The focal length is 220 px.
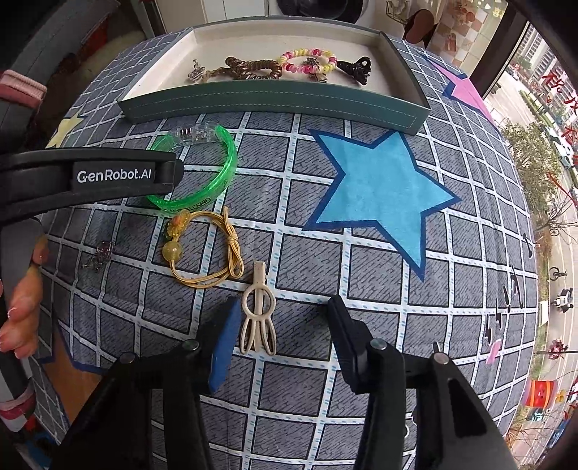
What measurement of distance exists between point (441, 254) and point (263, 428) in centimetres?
17.1

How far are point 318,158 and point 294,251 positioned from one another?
7.2 centimetres

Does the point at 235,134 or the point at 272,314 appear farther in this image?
the point at 235,134

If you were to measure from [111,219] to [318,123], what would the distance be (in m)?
0.191

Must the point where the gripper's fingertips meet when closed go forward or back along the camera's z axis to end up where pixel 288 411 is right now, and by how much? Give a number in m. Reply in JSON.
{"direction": "back", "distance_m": 0.020}

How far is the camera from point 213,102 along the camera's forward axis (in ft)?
0.511

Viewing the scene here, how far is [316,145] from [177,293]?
0.144m

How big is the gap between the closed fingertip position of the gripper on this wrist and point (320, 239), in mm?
48

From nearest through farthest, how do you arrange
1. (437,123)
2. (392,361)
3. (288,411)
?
(392,361) → (288,411) → (437,123)

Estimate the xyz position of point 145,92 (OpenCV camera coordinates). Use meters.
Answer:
(-0.158, -0.177, 0.171)

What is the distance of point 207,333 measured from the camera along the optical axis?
0.278 feet

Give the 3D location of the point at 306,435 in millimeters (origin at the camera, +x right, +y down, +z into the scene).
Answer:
(15, 120, 103)

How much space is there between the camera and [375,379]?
0.205 ft

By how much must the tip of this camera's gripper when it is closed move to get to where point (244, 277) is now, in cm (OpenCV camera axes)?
(-2.4, -1.8, 0.2)

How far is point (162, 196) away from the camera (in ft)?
0.478

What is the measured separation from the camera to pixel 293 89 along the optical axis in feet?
0.458

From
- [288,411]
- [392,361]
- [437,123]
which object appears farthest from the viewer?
[437,123]

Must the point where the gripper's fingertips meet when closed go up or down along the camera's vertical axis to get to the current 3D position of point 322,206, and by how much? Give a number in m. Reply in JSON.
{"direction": "up", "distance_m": 0.063}

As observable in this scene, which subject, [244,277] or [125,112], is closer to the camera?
[244,277]

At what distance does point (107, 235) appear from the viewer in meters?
0.140

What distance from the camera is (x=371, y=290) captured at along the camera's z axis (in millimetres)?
128

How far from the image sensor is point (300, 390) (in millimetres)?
113

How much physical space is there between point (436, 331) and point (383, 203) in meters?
0.099

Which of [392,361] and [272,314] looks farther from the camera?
[272,314]

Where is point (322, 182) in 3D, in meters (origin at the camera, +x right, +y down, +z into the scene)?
(0.027, -0.044, 0.147)

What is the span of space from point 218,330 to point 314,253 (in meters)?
0.074

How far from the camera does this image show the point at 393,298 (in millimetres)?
126
